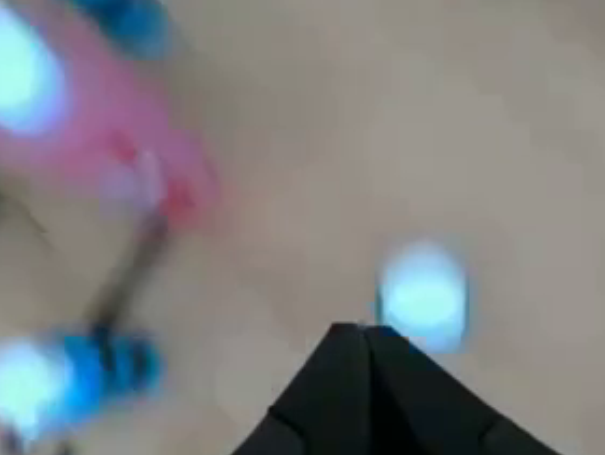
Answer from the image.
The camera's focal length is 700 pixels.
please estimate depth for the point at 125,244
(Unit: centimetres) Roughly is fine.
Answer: 35 centimetres.
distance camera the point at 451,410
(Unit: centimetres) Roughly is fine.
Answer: 8 centimetres.
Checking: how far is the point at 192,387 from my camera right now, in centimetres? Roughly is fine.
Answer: 33 centimetres.
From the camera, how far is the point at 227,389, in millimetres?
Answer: 329 millimetres.
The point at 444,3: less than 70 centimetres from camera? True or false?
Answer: True.
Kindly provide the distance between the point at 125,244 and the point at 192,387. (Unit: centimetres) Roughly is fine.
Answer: 8 centimetres.
